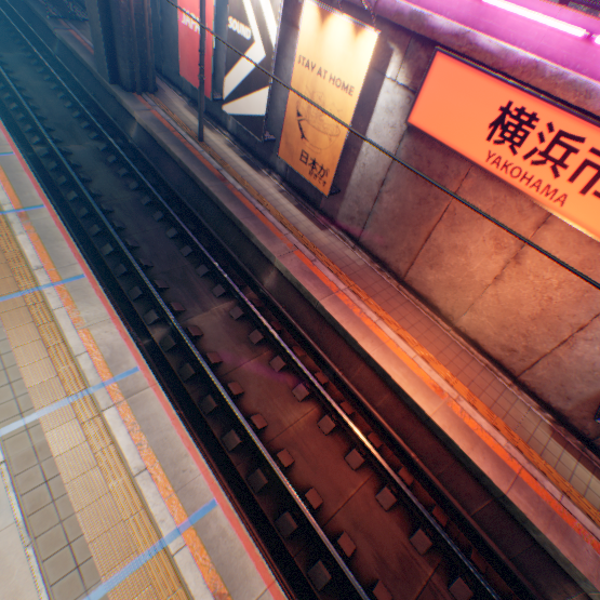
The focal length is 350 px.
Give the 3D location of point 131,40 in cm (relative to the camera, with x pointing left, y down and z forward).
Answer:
(701, -1083, 1441)

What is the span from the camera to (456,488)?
7911 mm

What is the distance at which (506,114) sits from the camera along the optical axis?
6.79 metres

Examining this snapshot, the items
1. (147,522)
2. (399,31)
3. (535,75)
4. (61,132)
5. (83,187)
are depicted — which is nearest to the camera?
(147,522)

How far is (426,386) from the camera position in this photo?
850 cm

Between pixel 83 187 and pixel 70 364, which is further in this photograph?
pixel 83 187

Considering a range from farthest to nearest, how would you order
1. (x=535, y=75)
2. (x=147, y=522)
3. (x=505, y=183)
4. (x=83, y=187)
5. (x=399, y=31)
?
1. (x=83, y=187)
2. (x=399, y=31)
3. (x=505, y=183)
4. (x=535, y=75)
5. (x=147, y=522)

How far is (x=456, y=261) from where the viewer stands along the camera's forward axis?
354 inches

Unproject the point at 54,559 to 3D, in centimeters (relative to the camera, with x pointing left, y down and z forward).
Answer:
(348, 369, 519)

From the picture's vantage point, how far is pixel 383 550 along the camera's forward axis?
23.4 ft

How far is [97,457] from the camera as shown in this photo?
20.0 ft

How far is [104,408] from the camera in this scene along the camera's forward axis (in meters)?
6.66

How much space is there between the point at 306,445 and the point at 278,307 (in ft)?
13.2

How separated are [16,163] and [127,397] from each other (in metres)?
8.89

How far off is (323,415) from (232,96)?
11.5 m

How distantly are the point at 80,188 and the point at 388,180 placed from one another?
34.4 ft

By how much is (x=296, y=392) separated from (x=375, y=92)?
8159 millimetres

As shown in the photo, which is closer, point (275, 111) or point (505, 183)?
point (505, 183)

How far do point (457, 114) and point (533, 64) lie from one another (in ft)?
5.22

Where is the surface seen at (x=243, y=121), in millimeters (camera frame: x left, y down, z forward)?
(2048, -6581, 12651)

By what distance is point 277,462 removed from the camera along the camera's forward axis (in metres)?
7.63

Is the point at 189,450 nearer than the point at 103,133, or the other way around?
the point at 189,450

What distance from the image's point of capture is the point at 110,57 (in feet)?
49.4
